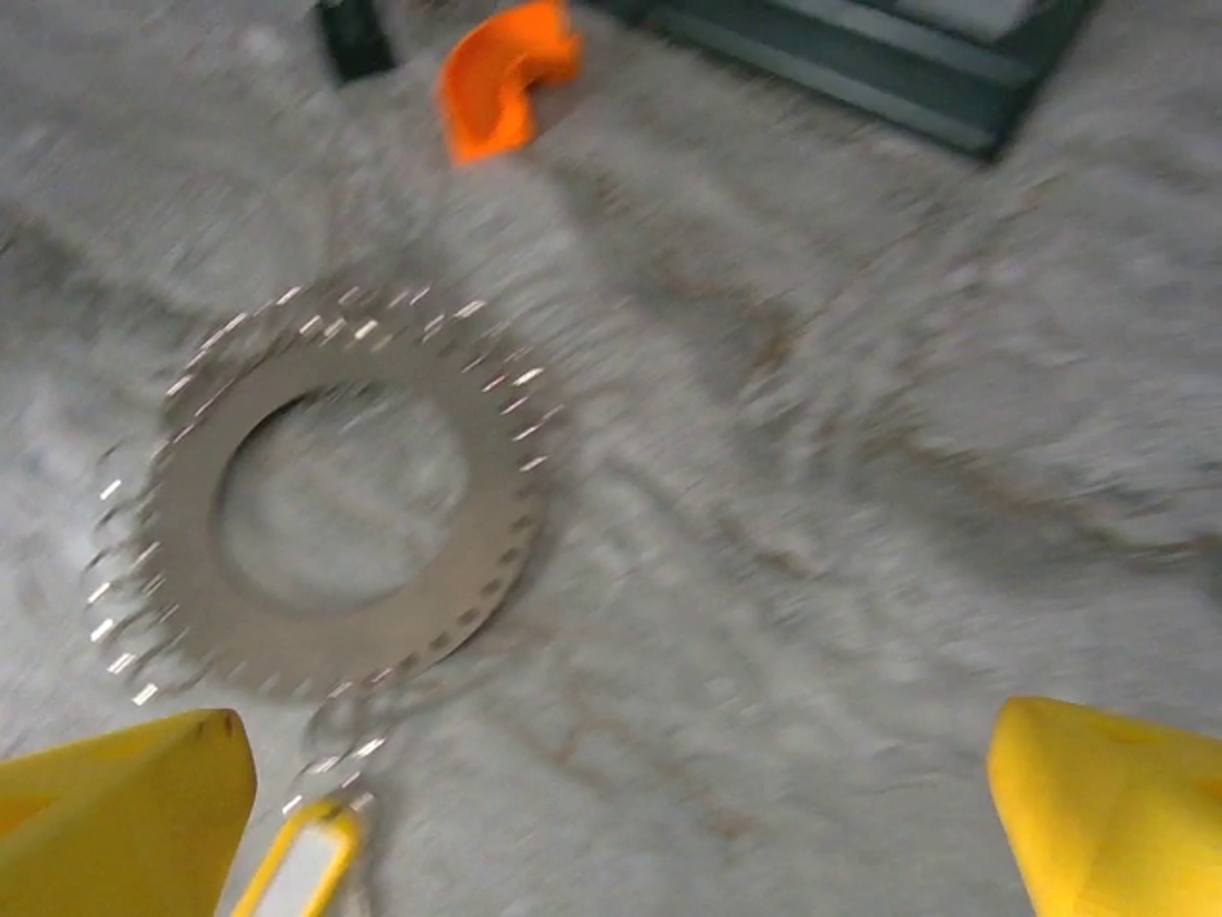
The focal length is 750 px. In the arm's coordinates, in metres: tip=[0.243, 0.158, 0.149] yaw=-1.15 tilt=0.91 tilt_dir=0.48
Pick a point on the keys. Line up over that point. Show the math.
Keys: at (302, 870)
Spot straight below the gripper: (657, 793)
Gap right in the image ~ -0.100 m
Gap up in the image ~ -0.019 m
Image right, in the arm's axes = (cos(yaw), sin(yaw)) = (cos(-1.15), sin(-1.15)) = (0.408, -0.913)
Image up, in the arm's axes = (-sin(yaw), cos(yaw)) = (0.913, 0.408)
Move = gap right * image right + gap up * image up = -0.100 * (0.408, -0.913) + (-0.019) * (0.913, 0.408) = (-0.058, 0.084) m
New position = tip + move = (0.243, 0.158) + (-0.058, 0.084) = (0.185, 0.242) m
Distance to move = sqrt((-0.058)**2 + 0.084**2) = 0.102 m
Lined up before the move (within 0.02 m)? 0.102 >= 0.02, so no
